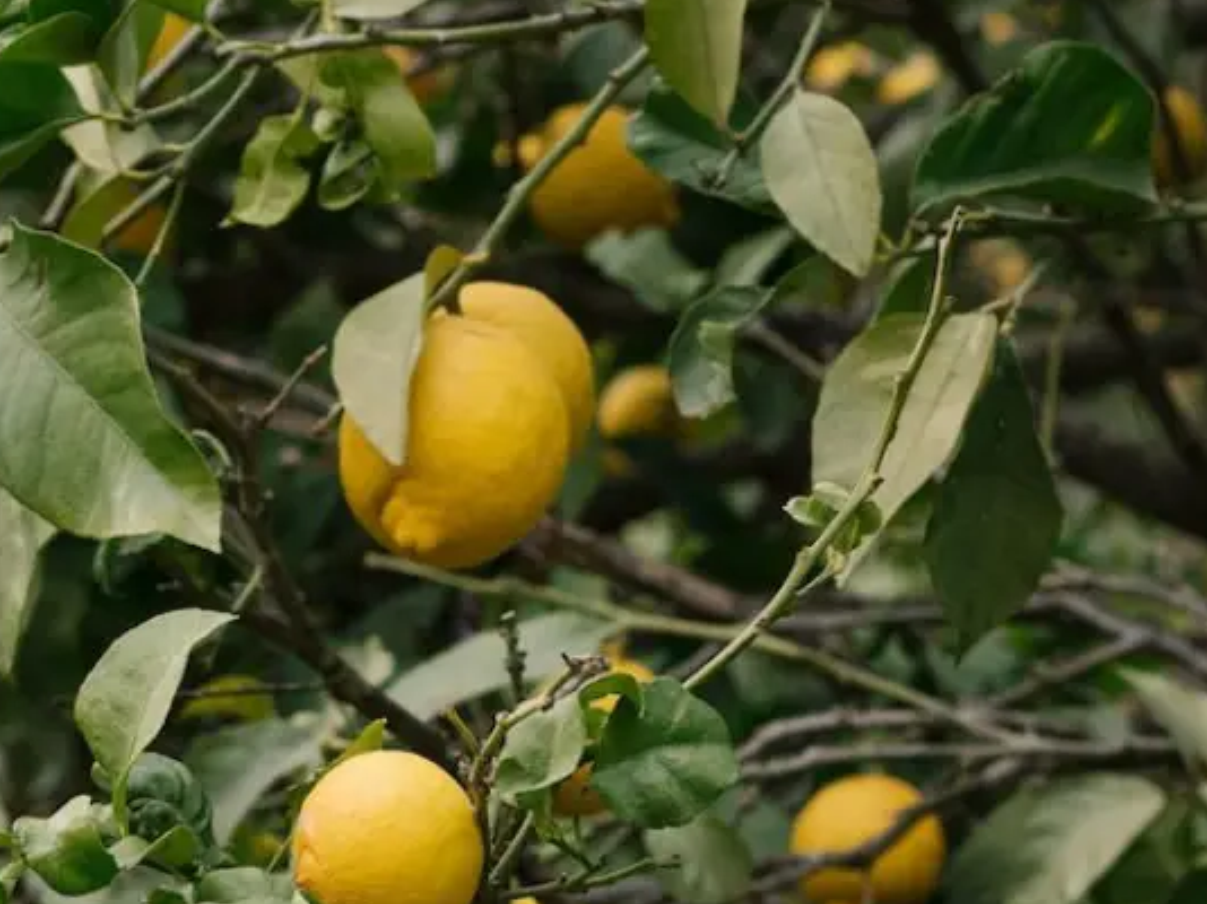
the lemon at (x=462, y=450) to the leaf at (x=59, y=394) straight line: 12.4cm
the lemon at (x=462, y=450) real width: 6.3cm
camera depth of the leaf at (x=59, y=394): 92.0cm
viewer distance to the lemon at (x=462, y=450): 99.3cm
